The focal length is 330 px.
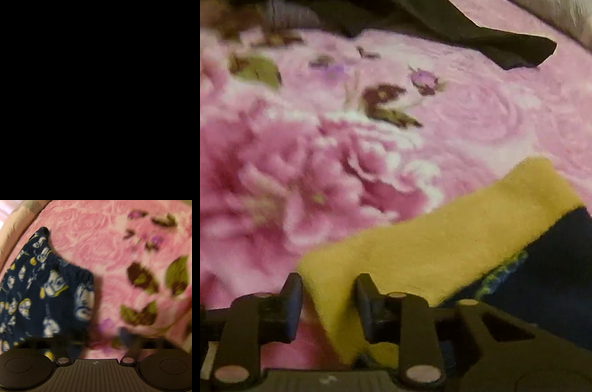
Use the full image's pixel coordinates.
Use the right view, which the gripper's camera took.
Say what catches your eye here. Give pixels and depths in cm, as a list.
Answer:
- pink blanket [256,150]: 23.7 cm

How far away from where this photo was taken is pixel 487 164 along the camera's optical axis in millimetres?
278

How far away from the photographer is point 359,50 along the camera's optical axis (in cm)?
35.6

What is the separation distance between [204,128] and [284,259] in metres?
0.143

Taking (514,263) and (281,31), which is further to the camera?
(281,31)

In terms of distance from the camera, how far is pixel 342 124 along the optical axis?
0.270m

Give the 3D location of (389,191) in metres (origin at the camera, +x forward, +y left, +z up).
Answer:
(0.238, 0.004, 0.004)

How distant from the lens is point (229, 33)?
34.2 cm

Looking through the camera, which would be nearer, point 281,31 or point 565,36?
point 281,31

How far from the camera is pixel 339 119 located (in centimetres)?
27.4

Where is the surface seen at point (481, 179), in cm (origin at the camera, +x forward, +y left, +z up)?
(26.4, -7.1, 1.3)

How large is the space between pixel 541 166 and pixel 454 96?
13.4 cm

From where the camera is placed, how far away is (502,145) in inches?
11.71

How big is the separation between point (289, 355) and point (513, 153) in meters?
0.250

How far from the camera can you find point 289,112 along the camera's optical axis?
269mm

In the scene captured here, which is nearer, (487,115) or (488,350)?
(488,350)

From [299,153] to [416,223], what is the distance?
10.8cm

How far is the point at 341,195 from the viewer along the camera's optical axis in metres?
0.227
